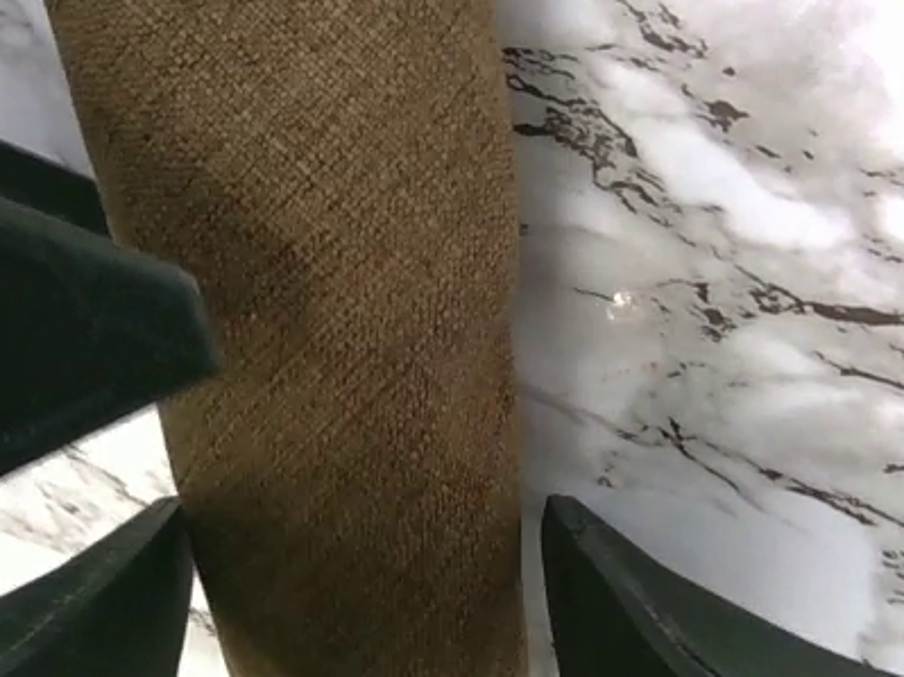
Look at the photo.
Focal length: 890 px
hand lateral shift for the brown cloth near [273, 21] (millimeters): left: 9
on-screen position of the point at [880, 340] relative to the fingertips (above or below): above
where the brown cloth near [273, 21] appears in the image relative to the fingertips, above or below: above
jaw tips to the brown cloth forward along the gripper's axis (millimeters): 18
